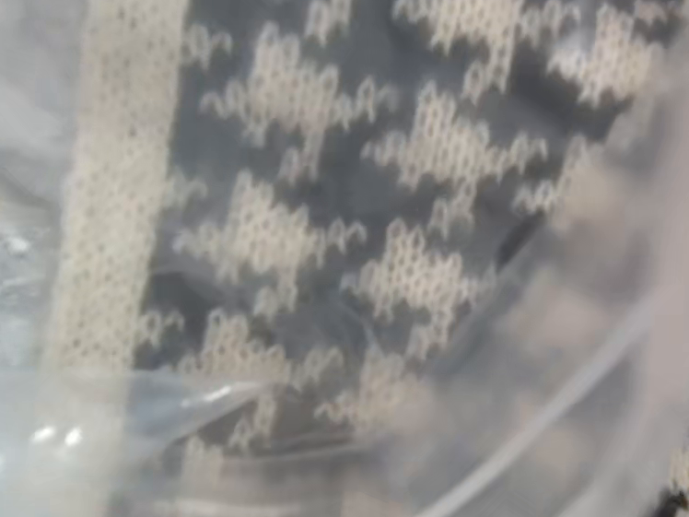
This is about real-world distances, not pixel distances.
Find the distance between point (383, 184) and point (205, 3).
4.4 centimetres
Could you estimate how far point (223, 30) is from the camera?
12.6 centimetres
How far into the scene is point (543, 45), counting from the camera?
12.4 centimetres
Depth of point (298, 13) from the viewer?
12.4 centimetres
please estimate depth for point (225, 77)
12.6 centimetres
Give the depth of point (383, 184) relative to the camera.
12.3 centimetres
